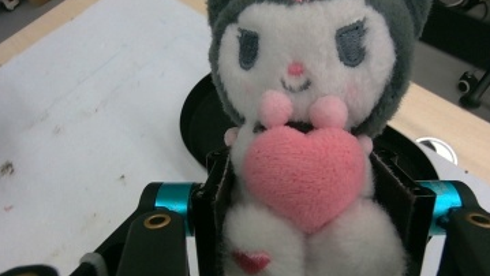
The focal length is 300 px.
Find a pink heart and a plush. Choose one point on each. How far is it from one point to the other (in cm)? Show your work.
Pink heart: pixel (302, 167), depth ≈ 7.3 cm
Plush: pixel (310, 51), depth ≈ 7.6 cm
Difference in the image plane ≈ 3.0 cm
Depth difference = 7.6 − 7.3 = 0.3 cm
Straight-line distance = √(difference in the image plane² + depth difference²) = √(3.0² + 0.3²) = 3.0 cm
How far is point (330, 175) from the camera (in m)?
0.07
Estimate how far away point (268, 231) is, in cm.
7.7
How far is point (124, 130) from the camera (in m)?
0.38
